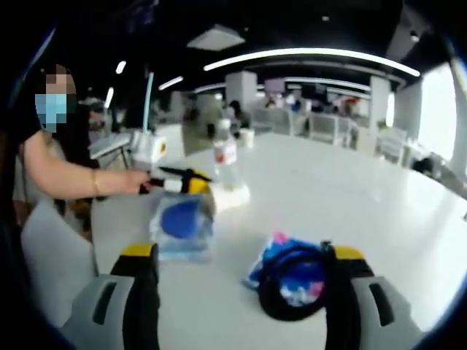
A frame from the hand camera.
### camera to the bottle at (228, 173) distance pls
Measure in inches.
17.0 inches.

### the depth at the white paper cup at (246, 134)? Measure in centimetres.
73.1 centimetres.

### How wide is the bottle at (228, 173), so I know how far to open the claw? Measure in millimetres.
58 millimetres.

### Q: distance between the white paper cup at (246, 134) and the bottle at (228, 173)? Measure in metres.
0.366 metres.

